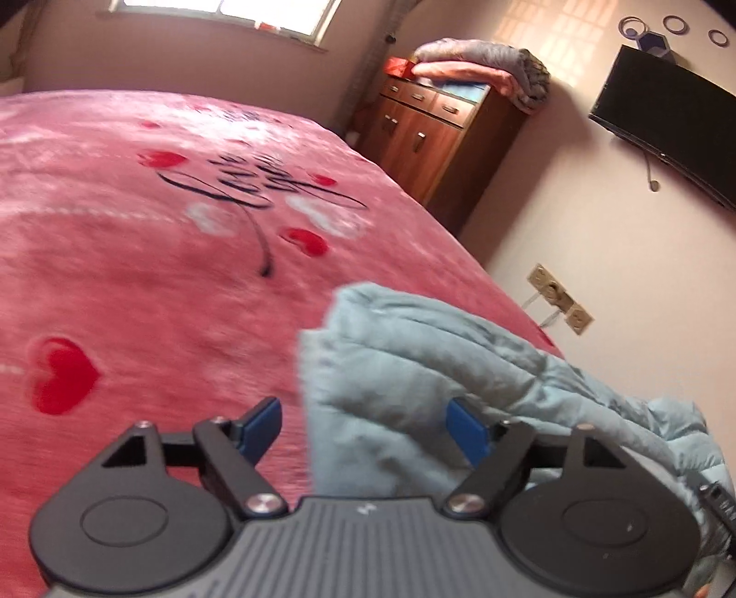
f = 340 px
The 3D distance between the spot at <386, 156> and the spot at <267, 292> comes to 1746 mm.
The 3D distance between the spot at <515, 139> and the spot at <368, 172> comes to 1102 mm.
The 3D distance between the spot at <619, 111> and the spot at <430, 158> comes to 894 mm.
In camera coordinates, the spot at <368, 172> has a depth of 696 mm.
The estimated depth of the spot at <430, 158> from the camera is 1455 mm.
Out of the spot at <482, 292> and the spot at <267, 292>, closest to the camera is the spot at <267, 292>.
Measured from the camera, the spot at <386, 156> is 1751 mm away.
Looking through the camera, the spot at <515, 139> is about 1347 mm away.
